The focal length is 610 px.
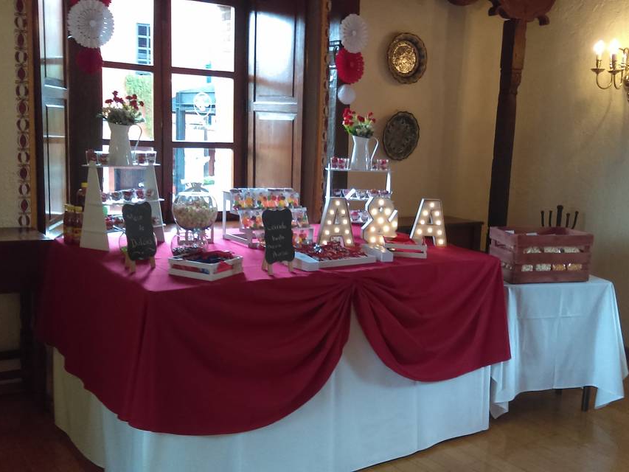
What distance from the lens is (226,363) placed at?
7.68ft

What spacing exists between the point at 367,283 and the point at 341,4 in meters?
2.29

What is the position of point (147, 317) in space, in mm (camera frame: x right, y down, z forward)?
(-604, 294, 2178)

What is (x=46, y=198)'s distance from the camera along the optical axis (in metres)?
3.43

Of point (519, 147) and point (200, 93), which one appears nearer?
point (200, 93)

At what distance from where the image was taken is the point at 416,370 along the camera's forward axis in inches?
113

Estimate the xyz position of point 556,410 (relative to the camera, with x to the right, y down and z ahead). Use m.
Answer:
(1.41, 1.02, 3.58)

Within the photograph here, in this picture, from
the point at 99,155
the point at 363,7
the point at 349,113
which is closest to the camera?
the point at 99,155

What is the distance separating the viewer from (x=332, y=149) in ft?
13.9

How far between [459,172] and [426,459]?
2.93 m

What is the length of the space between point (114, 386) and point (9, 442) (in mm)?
1022

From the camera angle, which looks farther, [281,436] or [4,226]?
[4,226]

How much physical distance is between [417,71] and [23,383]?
3569 millimetres

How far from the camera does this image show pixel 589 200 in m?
4.63

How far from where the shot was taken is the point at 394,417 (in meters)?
2.90

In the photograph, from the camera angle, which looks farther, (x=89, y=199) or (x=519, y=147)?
(x=519, y=147)

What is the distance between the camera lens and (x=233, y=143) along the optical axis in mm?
4415

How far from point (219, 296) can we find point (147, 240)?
1.59ft

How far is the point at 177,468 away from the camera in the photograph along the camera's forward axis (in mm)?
2274

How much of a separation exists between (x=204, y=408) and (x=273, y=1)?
2.93 metres

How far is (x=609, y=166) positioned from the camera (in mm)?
4475

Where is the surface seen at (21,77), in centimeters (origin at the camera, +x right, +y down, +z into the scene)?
(-160, -87, 328)

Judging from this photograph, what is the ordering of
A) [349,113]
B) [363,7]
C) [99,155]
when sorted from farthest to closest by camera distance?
[363,7] → [349,113] → [99,155]
